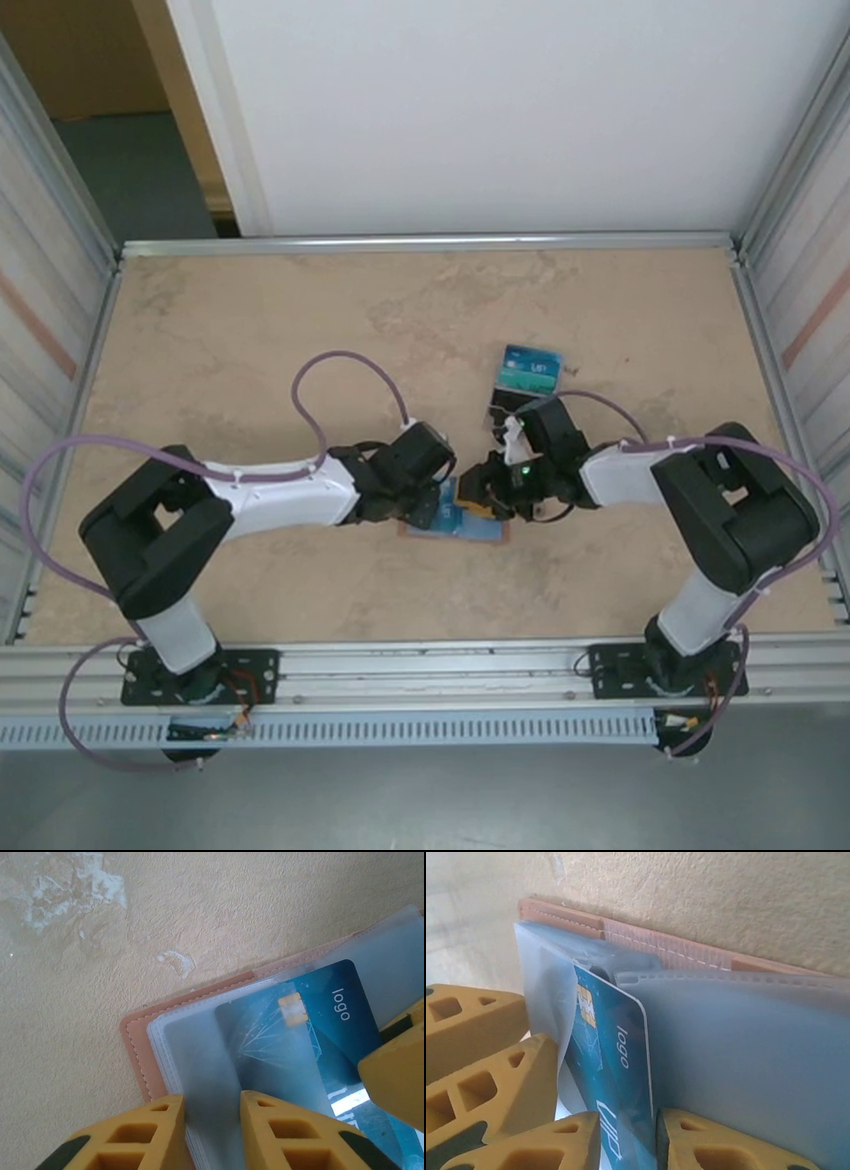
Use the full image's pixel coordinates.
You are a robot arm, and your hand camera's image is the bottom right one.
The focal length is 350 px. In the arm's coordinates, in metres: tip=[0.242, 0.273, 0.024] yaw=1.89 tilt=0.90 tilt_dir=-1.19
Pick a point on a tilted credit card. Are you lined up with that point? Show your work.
Tilted credit card: at (613, 1054)
Going straight down, the gripper lands at: (635, 1122)
Error right in the picture ≈ -0.008 m
Error up in the picture ≈ 0.018 m
Picture right, in the arm's axes = (cos(yaw), sin(yaw)) = (cos(1.89), sin(1.89)) = (-0.314, 0.949)
Picture up, in the arm's axes = (-sin(yaw), cos(yaw)) = (-0.949, -0.314)
Move = error right · picture right + error up · picture up = -0.008 · (-0.314, 0.949) + 0.018 · (-0.949, -0.314) = (-0.015, -0.013) m
New position = tip + move = (0.242, 0.273) + (-0.015, -0.013) = (0.227, 0.260) m
Distance to move = √((-0.015)² + (-0.013)²) = 0.01985 m
Lined up (within 0.02 m)? 0.01985 < 0.02, so yes
